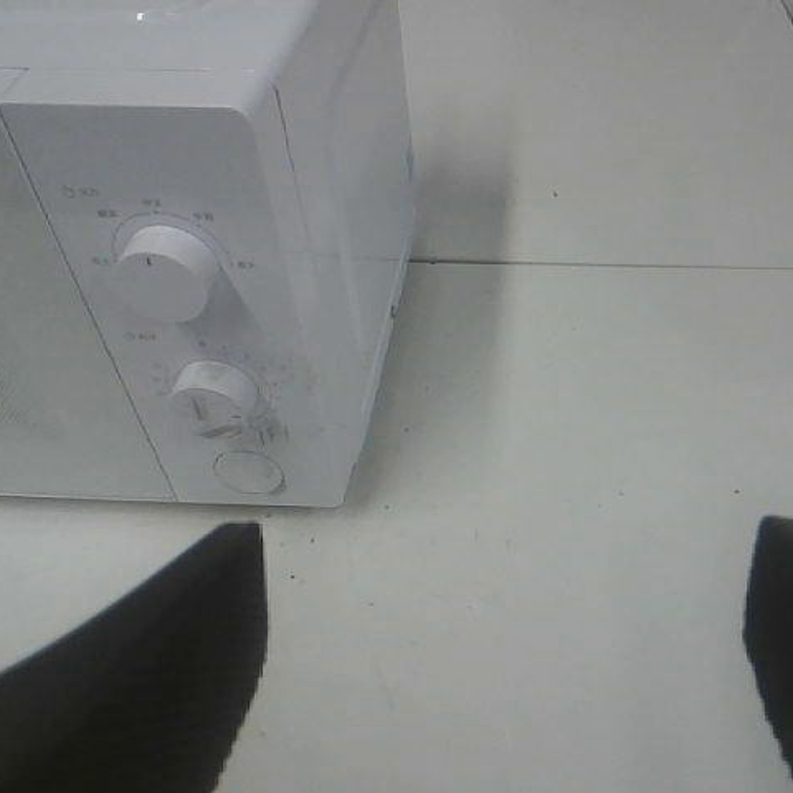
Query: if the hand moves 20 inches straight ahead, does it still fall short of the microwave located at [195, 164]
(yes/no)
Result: no
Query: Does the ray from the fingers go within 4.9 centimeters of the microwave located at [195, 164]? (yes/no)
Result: no
